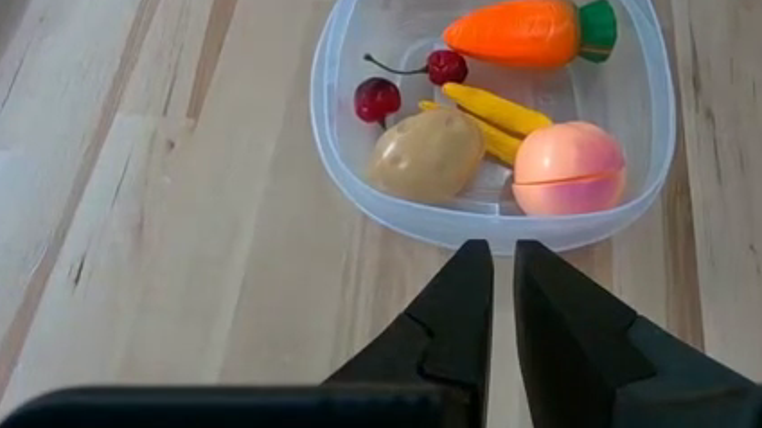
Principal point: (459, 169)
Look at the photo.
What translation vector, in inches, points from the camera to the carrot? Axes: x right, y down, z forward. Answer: [1.4, -2.8, 12.0]
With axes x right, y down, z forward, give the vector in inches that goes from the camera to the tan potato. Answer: [-0.6, -0.3, 10.7]
